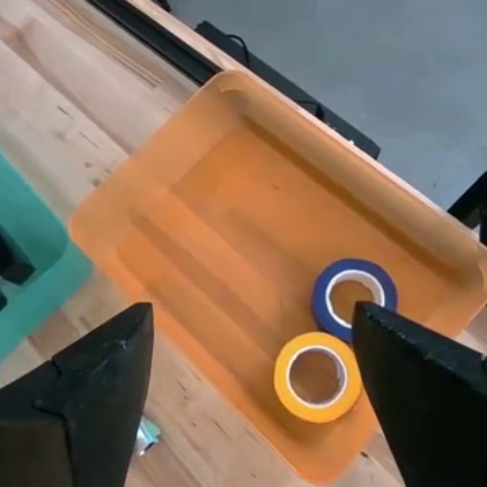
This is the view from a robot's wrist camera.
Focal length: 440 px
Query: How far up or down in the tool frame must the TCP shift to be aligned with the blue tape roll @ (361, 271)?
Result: 8.0 cm down.
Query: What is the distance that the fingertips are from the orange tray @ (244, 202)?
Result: Approx. 28.1 cm.
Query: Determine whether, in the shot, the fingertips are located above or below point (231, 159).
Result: Below.
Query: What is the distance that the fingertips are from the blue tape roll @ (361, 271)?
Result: Approx. 24.3 cm.
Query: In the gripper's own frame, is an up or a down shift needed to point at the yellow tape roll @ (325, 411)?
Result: Down.
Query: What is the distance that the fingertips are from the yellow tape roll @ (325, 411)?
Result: Approx. 22.4 cm.
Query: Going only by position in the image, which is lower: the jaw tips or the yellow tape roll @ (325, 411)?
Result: The yellow tape roll @ (325, 411).
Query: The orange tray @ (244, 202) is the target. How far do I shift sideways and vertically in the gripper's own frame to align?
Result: 1.2 cm right, then 4.5 cm down.
